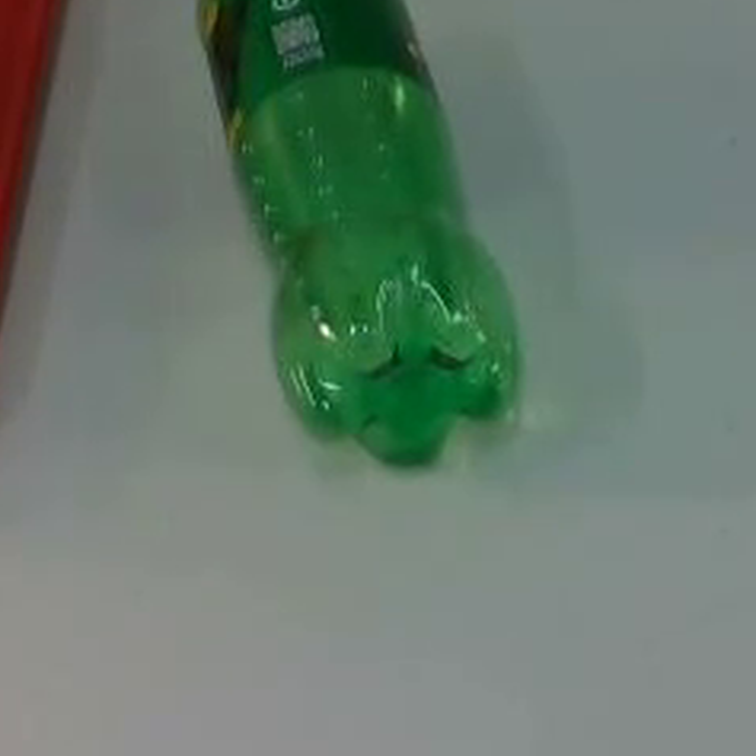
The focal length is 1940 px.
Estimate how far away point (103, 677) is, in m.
0.464
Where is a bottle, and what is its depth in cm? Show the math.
Location: (397, 346)
Opposite edges: (242, 181), (442, 115)
Size in pixels = √((442 − 242)² + (181 − 115)²) = 211 px
Actual size ≈ 5.6 cm
Distance from the camera = focal length × actual size ÷ size in pixels = 1940 × 5.6 ÷ 211 = 51.5 cm
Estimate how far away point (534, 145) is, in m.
0.585
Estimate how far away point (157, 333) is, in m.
0.537
